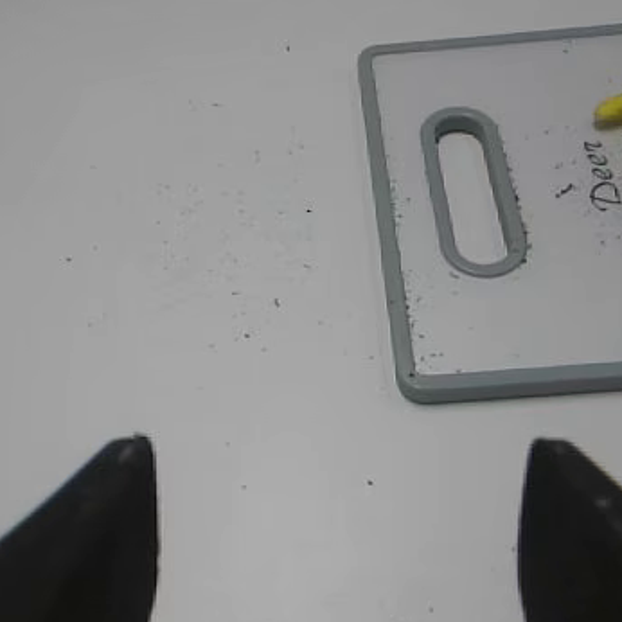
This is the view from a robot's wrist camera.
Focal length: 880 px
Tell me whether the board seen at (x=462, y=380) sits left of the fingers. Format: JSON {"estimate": false}
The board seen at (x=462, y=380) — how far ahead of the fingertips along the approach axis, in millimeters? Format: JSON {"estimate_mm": 230}
